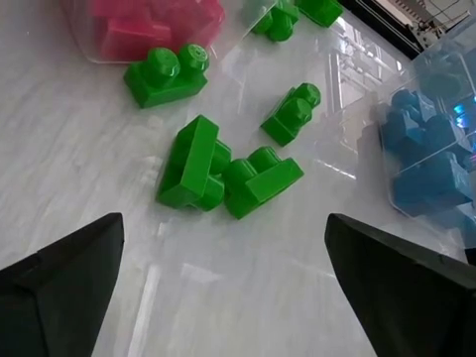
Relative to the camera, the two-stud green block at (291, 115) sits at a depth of 0.296 meters.
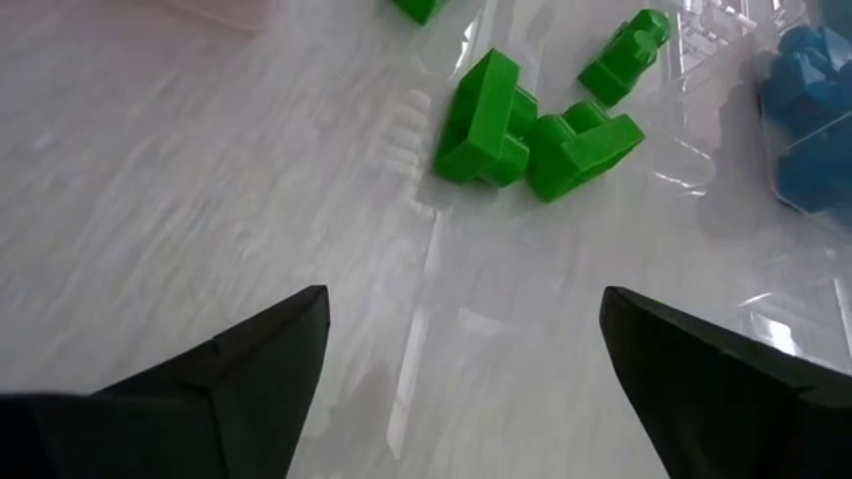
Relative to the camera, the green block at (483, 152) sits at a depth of 0.194 meters.
